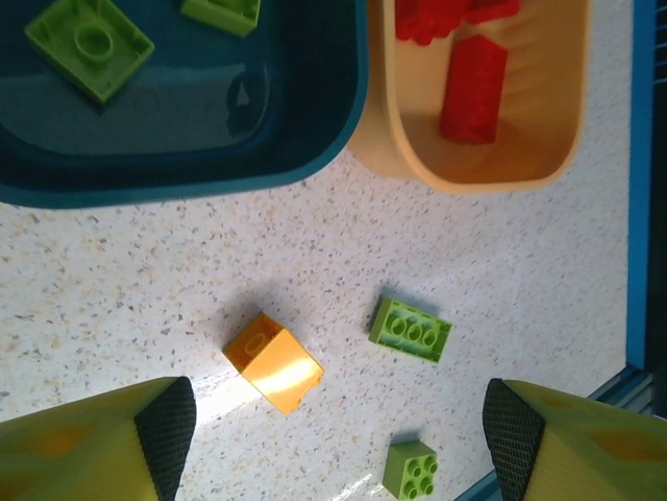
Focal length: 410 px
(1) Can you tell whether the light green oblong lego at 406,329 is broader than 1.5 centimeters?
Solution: yes
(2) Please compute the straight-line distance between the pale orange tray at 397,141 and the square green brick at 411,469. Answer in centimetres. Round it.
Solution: 23 centimeters
